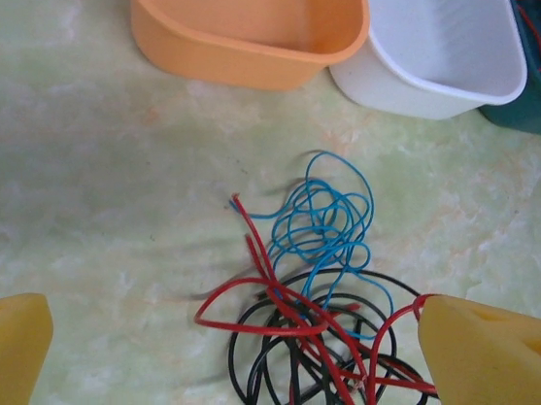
gripper to the shallow orange plastic tray near [242, 12] move?? left right up down fwd back
Tell me briefly. Head 0.3 cm right, 3.5 cm up and 26.0 cm forward.
How distant is the white plastic tray near [440, 55] from the gripper fingertips? Tell me briefly. It's 37.5 cm.
lateral delta fingertips to the dark green plastic tray near [524, 118]
Tell me briefly. Something like 26.8 cm right.
What's the camera's distance to the dark green plastic tray near [524, 118]? Tell me briefly. Its depth is about 35.1 cm.
